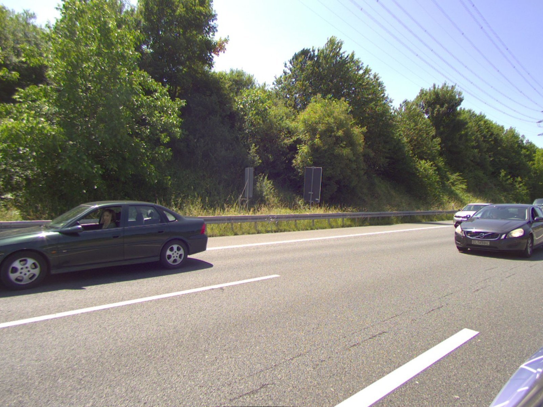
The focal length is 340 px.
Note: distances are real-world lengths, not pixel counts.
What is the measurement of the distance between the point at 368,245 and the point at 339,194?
1525cm

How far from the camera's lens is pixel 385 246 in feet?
36.8

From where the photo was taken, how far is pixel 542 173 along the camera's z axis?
6536 cm

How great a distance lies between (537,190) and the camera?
64555 millimetres

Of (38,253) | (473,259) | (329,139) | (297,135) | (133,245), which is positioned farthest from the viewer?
(297,135)

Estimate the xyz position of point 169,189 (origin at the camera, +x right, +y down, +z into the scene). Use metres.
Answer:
(-5.39, -0.71, 17.57)

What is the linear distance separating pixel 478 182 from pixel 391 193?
2786 centimetres

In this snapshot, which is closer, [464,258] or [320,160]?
[464,258]

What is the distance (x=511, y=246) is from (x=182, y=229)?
854 cm

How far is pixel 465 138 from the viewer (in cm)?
4891

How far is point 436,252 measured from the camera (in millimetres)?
9899

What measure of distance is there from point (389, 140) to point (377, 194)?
8399 millimetres

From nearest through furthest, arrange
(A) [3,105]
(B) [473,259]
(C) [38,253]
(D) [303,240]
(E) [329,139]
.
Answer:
(C) [38,253] < (B) [473,259] < (D) [303,240] < (A) [3,105] < (E) [329,139]

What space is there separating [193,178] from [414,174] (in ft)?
81.6

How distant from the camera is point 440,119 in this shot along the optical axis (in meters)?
49.9

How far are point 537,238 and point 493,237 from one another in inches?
59.1

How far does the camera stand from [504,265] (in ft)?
26.4

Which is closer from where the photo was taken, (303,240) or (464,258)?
(464,258)

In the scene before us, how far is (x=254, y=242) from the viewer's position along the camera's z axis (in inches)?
459

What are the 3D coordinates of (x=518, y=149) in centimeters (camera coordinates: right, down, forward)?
(4581, -962, 6397)

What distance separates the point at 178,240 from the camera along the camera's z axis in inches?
282

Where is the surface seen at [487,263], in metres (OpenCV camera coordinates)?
(5.18, 1.37, 8.26)
